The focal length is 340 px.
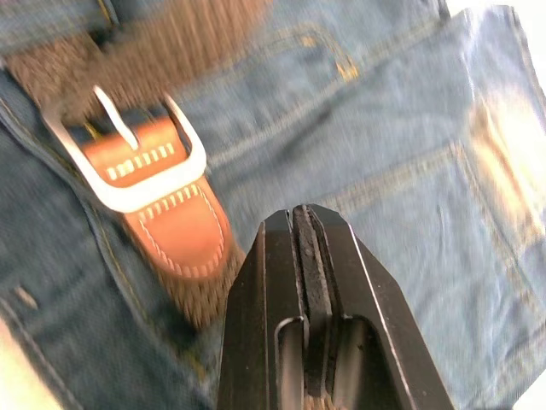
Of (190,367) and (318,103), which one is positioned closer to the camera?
(190,367)

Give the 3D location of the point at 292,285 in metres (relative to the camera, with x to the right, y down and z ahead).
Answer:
(0.004, 0.016, 0.063)

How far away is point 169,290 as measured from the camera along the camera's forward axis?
113mm

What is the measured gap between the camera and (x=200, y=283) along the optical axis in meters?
0.111

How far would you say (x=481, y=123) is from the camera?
269mm

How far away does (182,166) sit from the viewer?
0.380 feet

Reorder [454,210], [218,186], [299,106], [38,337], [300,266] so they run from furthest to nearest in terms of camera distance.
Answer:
[454,210] > [299,106] > [218,186] > [38,337] > [300,266]

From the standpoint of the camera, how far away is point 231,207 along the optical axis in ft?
0.455

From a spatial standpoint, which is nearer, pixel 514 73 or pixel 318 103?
pixel 318 103

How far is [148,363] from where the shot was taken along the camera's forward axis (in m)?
0.111

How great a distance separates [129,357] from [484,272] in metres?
0.232

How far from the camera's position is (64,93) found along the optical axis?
108 millimetres

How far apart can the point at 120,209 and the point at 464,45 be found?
30.1cm

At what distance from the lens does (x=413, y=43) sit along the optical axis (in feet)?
0.798

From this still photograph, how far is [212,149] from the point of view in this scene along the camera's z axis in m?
0.140

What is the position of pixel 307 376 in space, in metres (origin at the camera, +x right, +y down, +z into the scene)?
(0.007, 0.035, 0.068)

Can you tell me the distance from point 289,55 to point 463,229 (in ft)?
0.544

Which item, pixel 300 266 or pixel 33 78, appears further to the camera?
pixel 33 78

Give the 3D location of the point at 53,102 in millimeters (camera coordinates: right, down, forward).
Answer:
(-71, -32, 106)

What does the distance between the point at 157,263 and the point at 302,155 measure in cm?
9.3

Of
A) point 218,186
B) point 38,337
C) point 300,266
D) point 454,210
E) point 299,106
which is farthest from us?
point 454,210

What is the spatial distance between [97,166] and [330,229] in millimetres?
73
